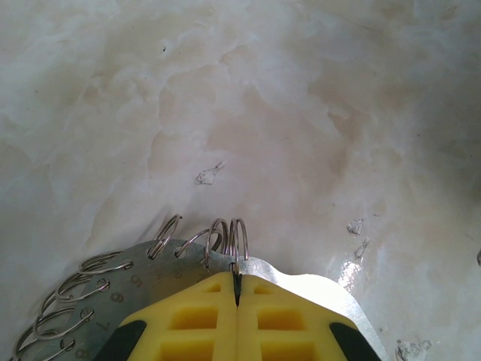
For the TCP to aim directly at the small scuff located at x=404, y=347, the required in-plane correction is 7.0 centimetres right and 4.4 centimetres down.
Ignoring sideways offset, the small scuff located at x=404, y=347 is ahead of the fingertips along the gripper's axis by 1.1 centimetres.
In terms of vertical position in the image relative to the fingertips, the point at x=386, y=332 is further down.
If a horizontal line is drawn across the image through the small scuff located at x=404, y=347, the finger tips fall above it.
